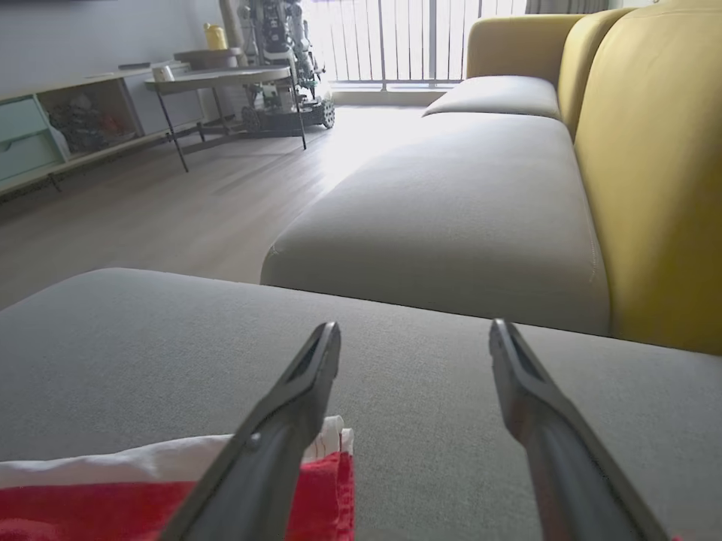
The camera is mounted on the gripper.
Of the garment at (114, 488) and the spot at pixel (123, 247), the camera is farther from the spot at pixel (123, 247).
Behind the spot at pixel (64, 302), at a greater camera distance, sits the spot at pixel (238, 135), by 6.7ft.
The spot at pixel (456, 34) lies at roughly 8.3ft from the camera.
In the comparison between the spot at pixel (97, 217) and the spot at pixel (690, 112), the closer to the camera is the spot at pixel (690, 112).
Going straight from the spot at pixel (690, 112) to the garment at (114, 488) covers 1.9ft.
